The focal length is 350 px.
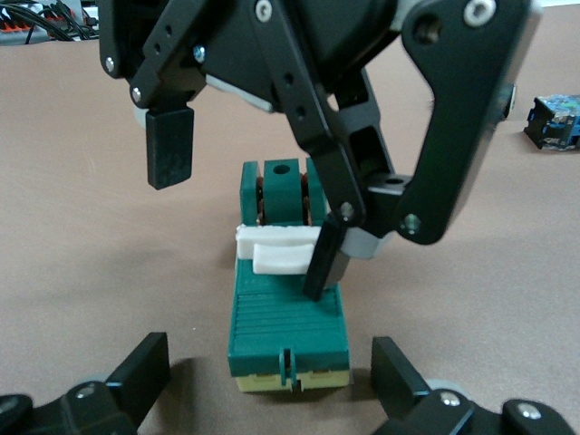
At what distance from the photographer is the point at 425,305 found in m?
0.169

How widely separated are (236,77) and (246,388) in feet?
0.378

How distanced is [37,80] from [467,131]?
1.834 feet

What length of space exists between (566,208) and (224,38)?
0.225 m

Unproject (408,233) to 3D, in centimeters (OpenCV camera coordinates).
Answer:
(3.3, 0.3, 10.0)

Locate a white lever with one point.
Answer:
(283, 249)

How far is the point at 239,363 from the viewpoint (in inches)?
4.93

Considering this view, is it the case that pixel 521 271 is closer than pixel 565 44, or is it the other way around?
pixel 521 271

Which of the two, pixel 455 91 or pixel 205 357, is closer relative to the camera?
pixel 455 91

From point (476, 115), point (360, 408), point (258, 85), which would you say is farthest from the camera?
point (360, 408)

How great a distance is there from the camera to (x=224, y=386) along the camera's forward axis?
5.68 inches

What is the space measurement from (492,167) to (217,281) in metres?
0.211

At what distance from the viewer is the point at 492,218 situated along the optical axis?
214 millimetres

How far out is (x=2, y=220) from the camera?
0.775 ft

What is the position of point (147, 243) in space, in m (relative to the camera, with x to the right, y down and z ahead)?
(-0.089, 0.013, 0.213)

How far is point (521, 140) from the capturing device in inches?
11.14

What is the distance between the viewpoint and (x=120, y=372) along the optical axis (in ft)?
0.383

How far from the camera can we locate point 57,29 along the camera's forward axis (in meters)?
0.610
